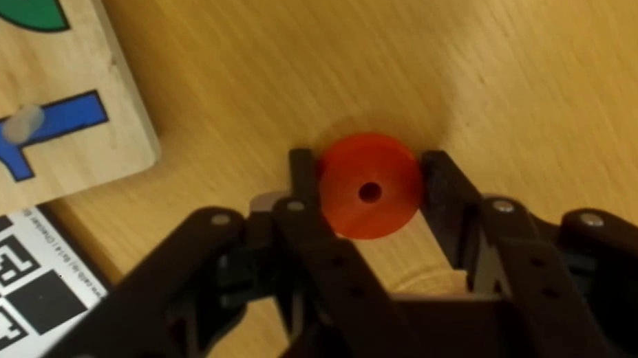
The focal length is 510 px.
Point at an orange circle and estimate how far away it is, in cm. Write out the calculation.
Position in the image: (366, 168)
Edge pixels: (365, 134), (376, 237)
Size in pixels = sqrt((376 - 365)^2 + (237 - 134)^2) = 104 px
Actual size ≈ 3.5 cm
Distance from the camera = focal length * actual size / size in pixels = 510 * 3.5 / 104 = 17.2 cm
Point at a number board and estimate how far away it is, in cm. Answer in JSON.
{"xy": [2, 40], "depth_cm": 13.3}
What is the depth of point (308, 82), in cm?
15.9
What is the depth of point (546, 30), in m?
0.156
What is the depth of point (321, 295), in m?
0.087
